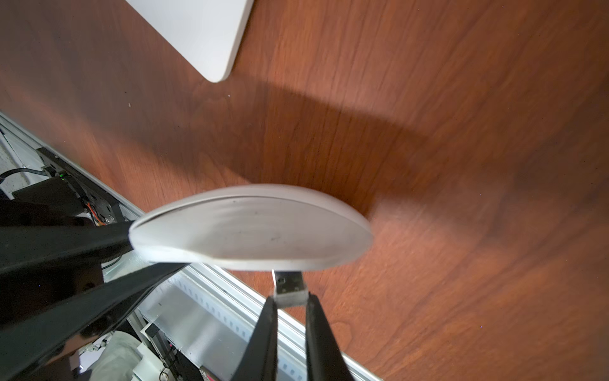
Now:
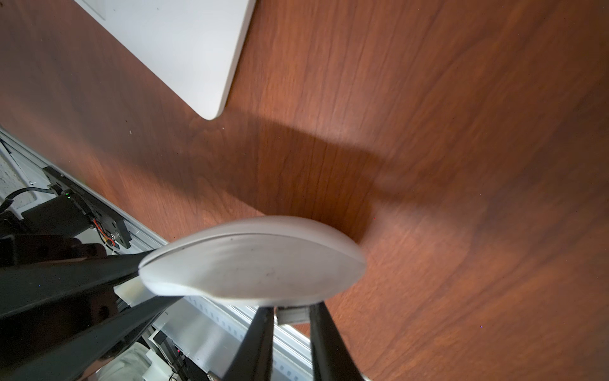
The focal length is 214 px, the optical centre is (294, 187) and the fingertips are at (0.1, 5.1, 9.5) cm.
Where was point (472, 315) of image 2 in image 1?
[488, 299]
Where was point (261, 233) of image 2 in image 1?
[267, 196]
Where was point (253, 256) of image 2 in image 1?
[257, 220]
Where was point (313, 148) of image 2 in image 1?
[326, 113]
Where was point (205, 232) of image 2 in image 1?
[205, 194]
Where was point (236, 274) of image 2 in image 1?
[239, 237]
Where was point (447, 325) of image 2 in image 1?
[460, 311]
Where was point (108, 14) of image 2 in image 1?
out of view
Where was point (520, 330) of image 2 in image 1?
[541, 315]
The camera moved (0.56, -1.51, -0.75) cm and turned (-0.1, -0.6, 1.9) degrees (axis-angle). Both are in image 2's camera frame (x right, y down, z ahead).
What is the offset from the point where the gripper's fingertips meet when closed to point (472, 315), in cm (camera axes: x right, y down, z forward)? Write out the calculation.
Match in image 1: (488, 299)
Lens distortion: small
Corrected for the turn = (488, 299) rotated by (0.1, 0.6, -1.9) degrees = (496, 293)
Shift in x = 496 − 472 = 24 px
Pixels from centre = 496 − 294 = 202 px
Depth = (focal length × move right − pixels from centre × move ahead) ÷ shift = (214 × 0.56 − 202 × (-0.75)) ÷ 24 = (119.84 − (-151.5)) ÷ 24 = 271.34 ÷ 24 = 11.3 cm
Right of the camera ≈ 9.4 cm
Down from the camera ≈ 6.3 cm
Offset = (right, down, depth) − fingertips = (9.4, 6.3, 11.3) − (0.1, 5.1, 9.5) = (9.3, 1.2, 1.8) cm
Between the fingers? no
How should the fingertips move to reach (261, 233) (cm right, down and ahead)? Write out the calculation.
Match in image 1: (267, 196)
Lens distortion: small
Corrected for the turn = (267, 196) rotated by (0.1, 0.6, -1.9) degrees = (270, 196)
Shift in y = 196 − 233 = -37 px
Pixels from centre = 196 − 187 = 9 px
Depth = (focal length × move down − pixels from centre × move ahead) ÷ shift = (214 × (-1.51) − 9 × (-0.75)) ÷ (-37) = (-323.14 − (-6.75)) ÷ (-37) = -316.39 ÷ (-37) = 8.6 cm
Right of the camera = (x − centre x) × depth ÷ focal length = (261 − 294) × 8.6 ÷ 214 = -1.3 cm
Down from the camera = (y − centre y) × depth ÷ focal length = (233 − 187) × 8.6 ÷ 214 = 1.8 cm
Offset = (right, down, depth) − fingertips = (-1.3, 1.8, 8.6) − (0.1, 5.1, 9.5) = (-1.4, -3.3, -0.9) cm
Between the fingers? no
